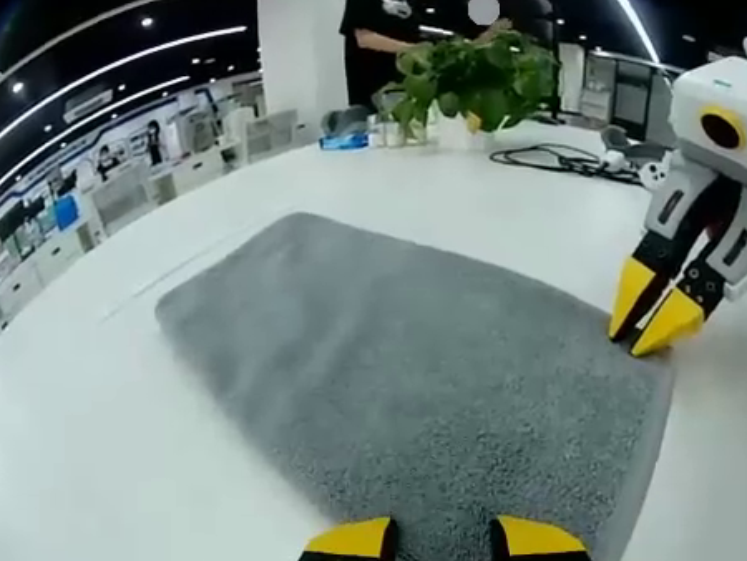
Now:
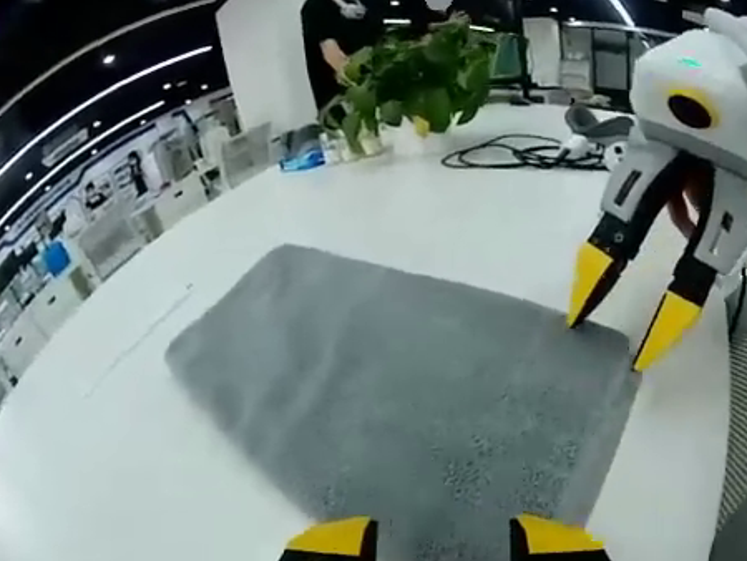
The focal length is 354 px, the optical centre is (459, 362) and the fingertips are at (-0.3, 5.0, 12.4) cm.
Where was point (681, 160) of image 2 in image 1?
[719, 182]
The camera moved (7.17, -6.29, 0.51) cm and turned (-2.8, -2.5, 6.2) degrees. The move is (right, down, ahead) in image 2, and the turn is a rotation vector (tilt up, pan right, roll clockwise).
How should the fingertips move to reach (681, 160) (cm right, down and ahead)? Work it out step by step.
In image 1: (719, 182)
Lens distortion: too large to triangulate
Depth by eye ~ 16.0 cm
Right of the camera ~ 13.8 cm
Down from the camera ~ -12.5 cm
From the fingertips = (right, down, depth) - fingertips = (13.8, -12.5, 16.0) - (-0.3, 5.0, 12.4) = (14.1, -17.5, 3.6) cm
If I closed now, would that point be between the fingertips? no
